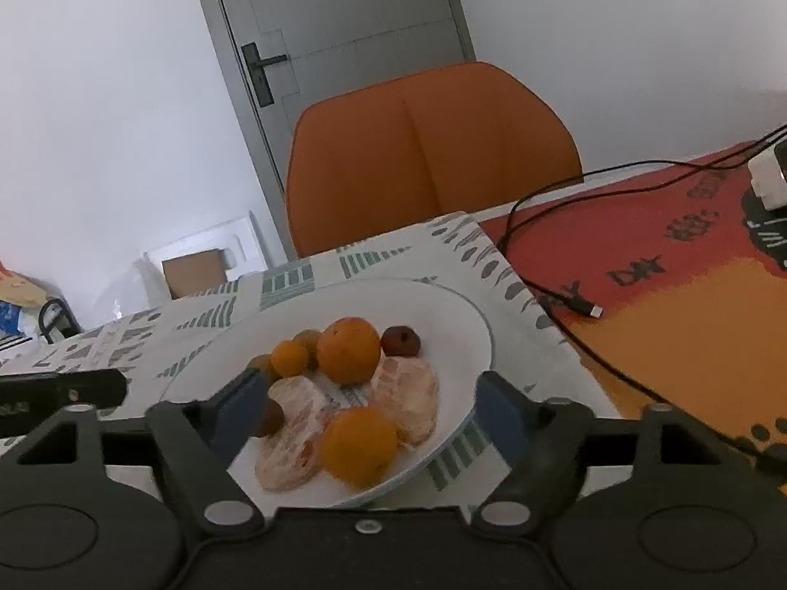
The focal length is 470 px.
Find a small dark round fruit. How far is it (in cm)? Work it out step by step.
Location: (398, 342)
Edges: (381, 341), (420, 341)
Span in the image = 420 - 381 = 39 px
True span: about 2.5 cm
Distance = focal length * true span / span in the image = 470 * 2.5 / 39 = 30.1 cm
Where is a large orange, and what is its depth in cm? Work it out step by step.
Location: (349, 344)
Edges: (348, 317), (348, 384)
Span in the image = 384 - 317 = 67 px
True span: about 4.2 cm
Distance = focal length * true span / span in the image = 470 * 4.2 / 67 = 29.5 cm
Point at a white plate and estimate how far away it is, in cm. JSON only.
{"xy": [455, 333], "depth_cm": 28.2}
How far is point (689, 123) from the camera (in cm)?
69.7
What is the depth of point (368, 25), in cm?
154.1
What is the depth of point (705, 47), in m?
0.572
